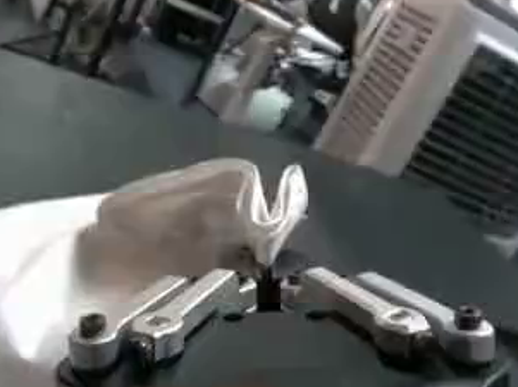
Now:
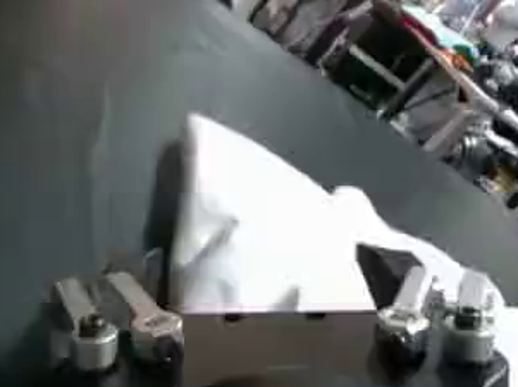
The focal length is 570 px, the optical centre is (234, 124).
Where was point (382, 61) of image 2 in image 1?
[204, 3]
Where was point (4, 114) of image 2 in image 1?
out of view
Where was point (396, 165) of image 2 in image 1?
[105, 135]
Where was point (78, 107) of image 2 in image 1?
out of view
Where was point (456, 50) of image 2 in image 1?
out of view
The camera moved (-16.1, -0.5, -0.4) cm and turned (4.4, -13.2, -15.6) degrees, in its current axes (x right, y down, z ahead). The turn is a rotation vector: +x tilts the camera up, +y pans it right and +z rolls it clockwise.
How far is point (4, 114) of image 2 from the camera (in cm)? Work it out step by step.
Match in image 1: out of view, so can't triangulate
Depth by eye ~ 25.1 cm
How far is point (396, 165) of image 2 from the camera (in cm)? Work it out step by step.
Match in image 1: (105, 135)
Lens distortion: small
Without the rotation = (105, 135) rotated by (-4.4, 13.2, 15.6) degrees = (233, 161)
Disparity in x = 233 - 396 = -163 px
Pixels from centre = 233 - 234 = -1 px
Depth = (focal length * move right - pixels from centre * move ahead) / disparity = (570 * (-16.1) - (-1) * (-0.4)) / (-163) = (-9177 - 0.4) / (-163) = -9177.4 / (-163) = 56.3 cm
